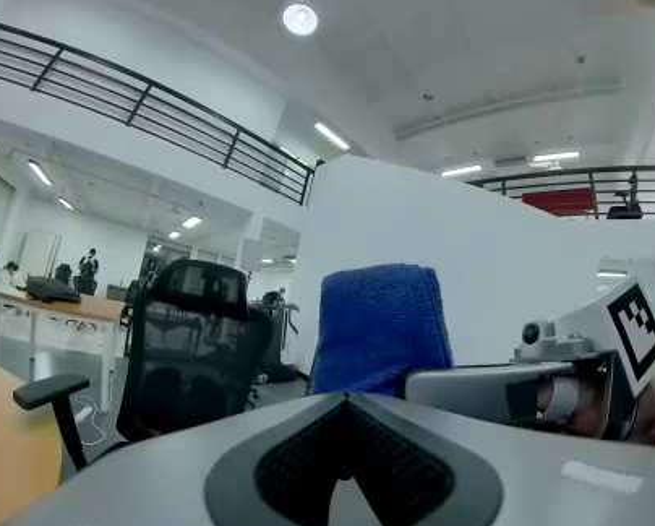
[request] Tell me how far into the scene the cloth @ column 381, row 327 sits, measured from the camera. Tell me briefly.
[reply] The cloth @ column 381, row 327 appears at a camera distance of 14.5 centimeters.
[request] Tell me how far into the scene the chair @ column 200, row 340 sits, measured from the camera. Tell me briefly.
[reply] The chair @ column 200, row 340 appears at a camera distance of 79.1 centimeters.
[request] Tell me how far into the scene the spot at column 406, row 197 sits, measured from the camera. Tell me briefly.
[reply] The spot at column 406, row 197 appears at a camera distance of 290.4 centimeters.
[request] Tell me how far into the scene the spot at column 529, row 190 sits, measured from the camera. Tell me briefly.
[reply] The spot at column 529, row 190 appears at a camera distance of 327.6 centimeters.
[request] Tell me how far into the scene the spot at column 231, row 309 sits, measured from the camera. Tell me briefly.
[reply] The spot at column 231, row 309 appears at a camera distance of 83.4 centimeters.
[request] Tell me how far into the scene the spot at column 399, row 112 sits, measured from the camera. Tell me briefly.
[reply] The spot at column 399, row 112 appears at a camera distance of 560.6 centimeters.
